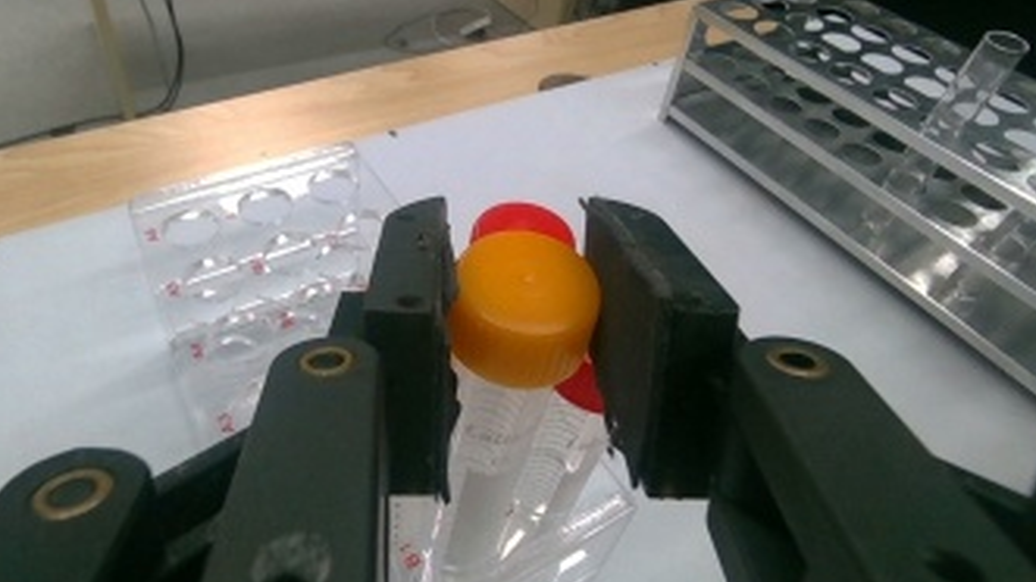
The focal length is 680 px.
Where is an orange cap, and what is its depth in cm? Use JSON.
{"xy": [524, 314], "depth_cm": 9.5}
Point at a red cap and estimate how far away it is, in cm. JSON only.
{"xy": [514, 217], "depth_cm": 12.7}
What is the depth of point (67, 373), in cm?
25.1
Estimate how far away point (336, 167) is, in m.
0.237
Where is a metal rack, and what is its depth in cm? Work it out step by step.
Pixel: (809, 82)
Edge pixels: (864, 263), (1011, 76)
Size in pixels = √((1011 - 864)² + (263 - 76)²) = 238 px
Real size ≈ 11.1 cm
Depth = focal length · real size / size in pixels = 680 · 11.1 / 238 = 31.7 cm
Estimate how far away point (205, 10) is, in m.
1.944
